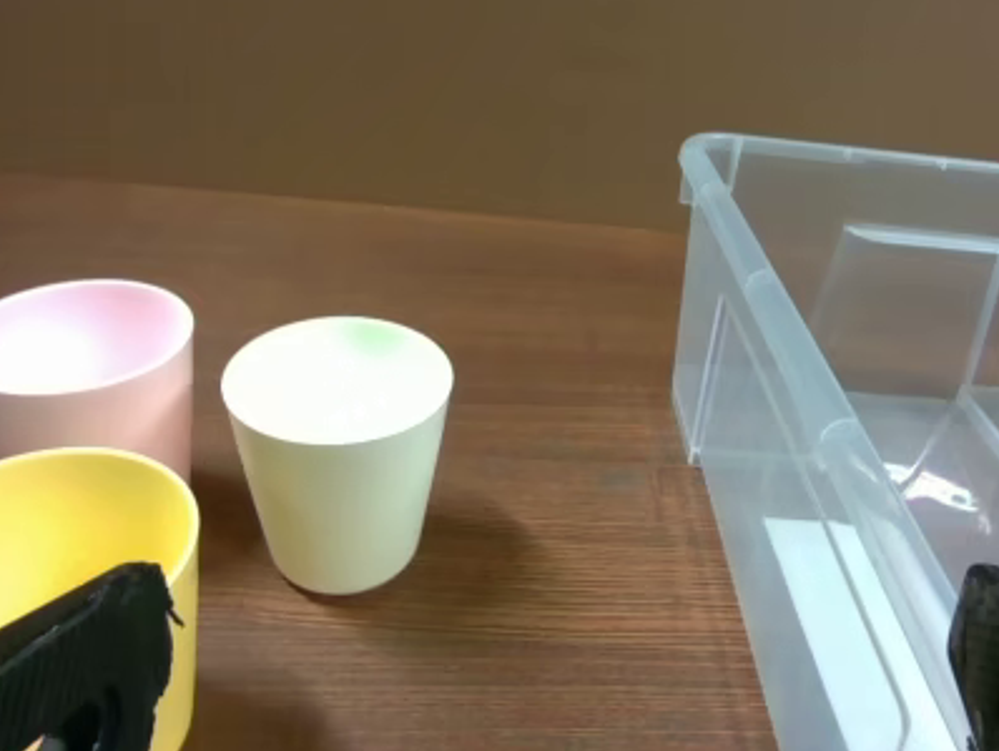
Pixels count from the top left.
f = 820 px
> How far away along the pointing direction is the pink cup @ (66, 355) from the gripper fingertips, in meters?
0.209
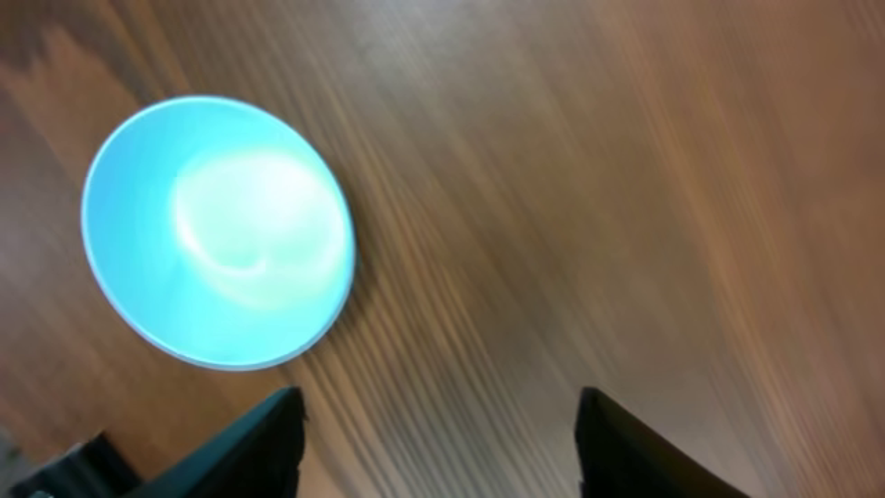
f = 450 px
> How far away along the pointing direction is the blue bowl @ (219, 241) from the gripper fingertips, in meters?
0.150
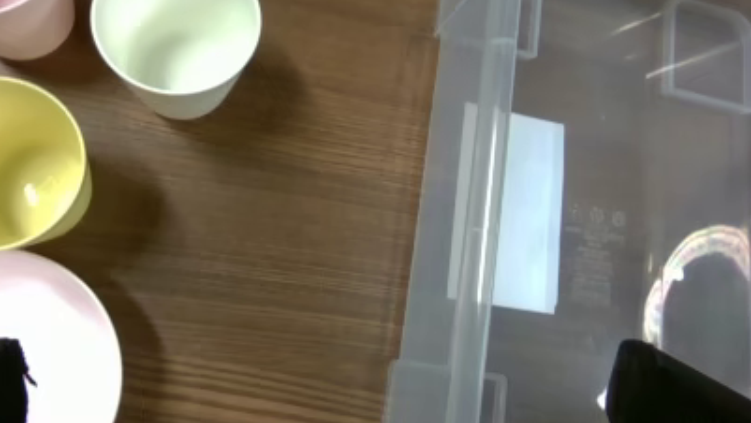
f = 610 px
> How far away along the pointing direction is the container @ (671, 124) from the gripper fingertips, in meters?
0.313
